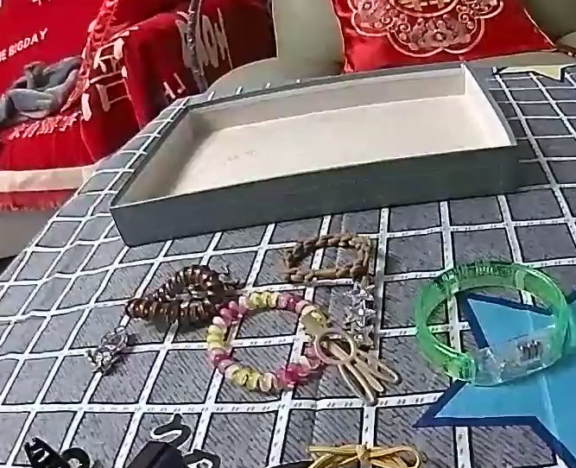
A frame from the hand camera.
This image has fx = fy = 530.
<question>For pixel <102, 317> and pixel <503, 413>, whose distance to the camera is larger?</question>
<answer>pixel <102, 317></answer>
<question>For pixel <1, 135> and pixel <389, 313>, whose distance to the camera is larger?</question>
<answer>pixel <1, 135></answer>
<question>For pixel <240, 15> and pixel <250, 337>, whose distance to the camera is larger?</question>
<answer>pixel <240, 15></answer>
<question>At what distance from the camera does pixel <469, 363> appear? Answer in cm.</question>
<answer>21.4</answer>
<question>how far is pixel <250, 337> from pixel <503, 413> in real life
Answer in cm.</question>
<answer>13.7</answer>
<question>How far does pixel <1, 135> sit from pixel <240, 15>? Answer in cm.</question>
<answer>74.5</answer>
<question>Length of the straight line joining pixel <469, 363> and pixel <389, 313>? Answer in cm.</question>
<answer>6.1</answer>
